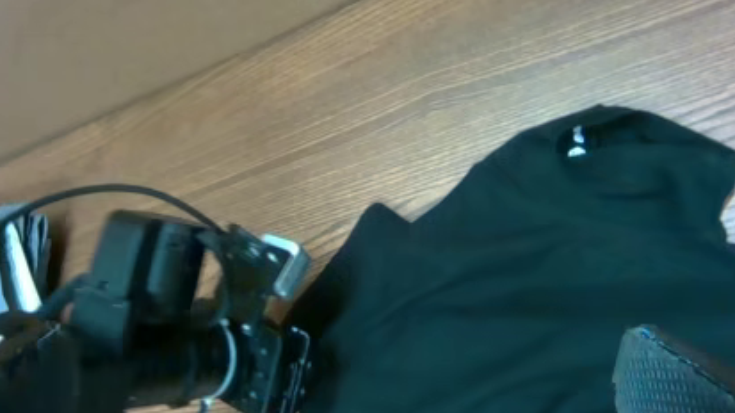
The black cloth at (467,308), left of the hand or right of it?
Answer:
Easy: right.
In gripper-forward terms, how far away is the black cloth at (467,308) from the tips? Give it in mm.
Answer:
319 millimeters forward.
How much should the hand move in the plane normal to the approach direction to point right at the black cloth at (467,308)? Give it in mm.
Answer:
Go 102 millimeters right and 262 millimeters down.
